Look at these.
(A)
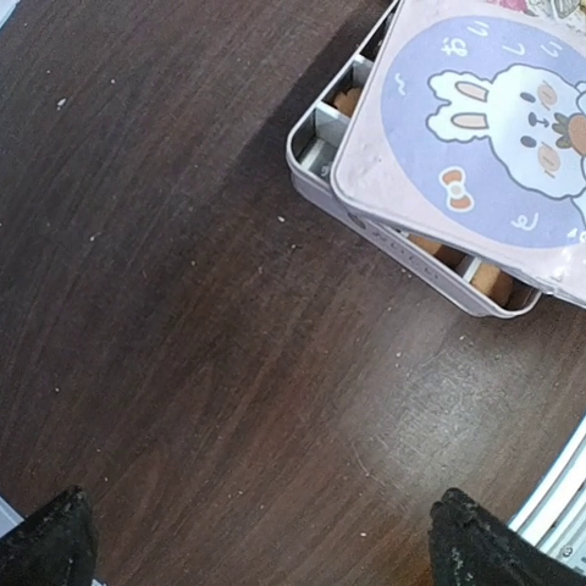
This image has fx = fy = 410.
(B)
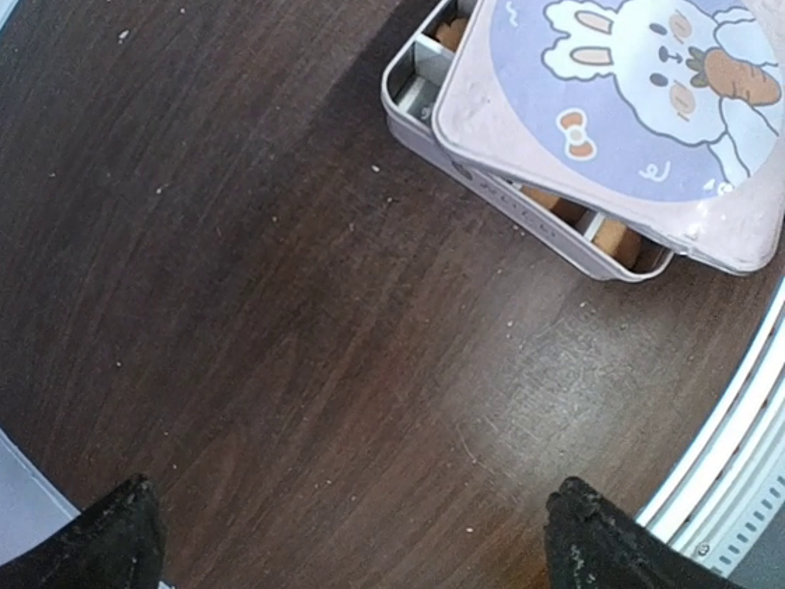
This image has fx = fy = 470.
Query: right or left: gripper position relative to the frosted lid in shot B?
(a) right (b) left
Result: b
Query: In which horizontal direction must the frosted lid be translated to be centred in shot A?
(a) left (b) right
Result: a
